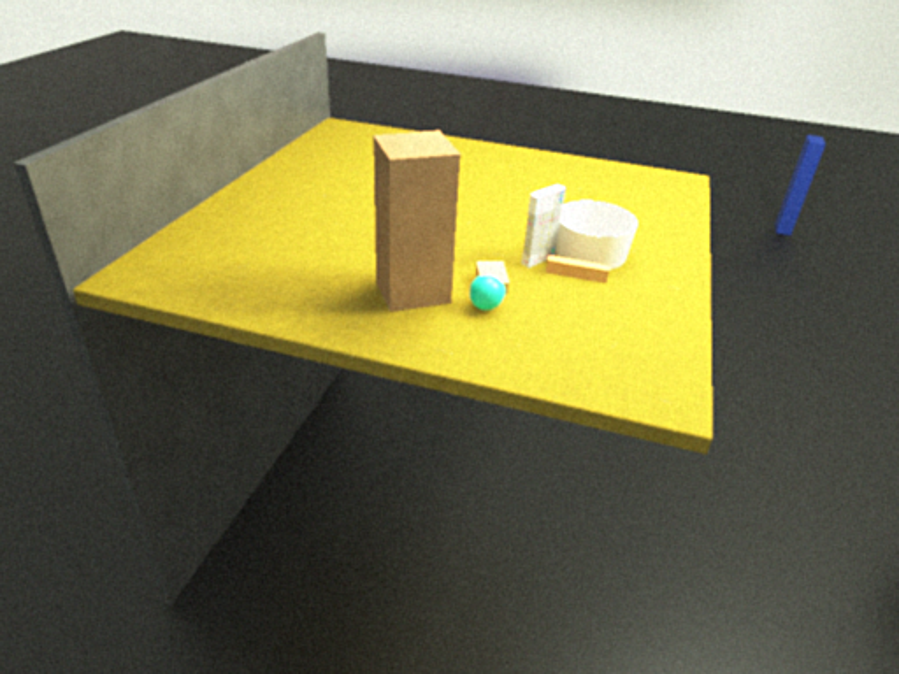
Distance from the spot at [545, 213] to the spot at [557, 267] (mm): 97
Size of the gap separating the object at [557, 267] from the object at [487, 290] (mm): 134
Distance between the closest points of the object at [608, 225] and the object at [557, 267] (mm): 23
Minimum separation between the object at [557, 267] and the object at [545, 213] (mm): 22
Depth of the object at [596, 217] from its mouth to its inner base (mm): 68
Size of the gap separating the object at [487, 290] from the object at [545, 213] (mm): 129
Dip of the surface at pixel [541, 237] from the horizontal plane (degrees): 89
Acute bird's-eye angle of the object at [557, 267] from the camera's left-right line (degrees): 16
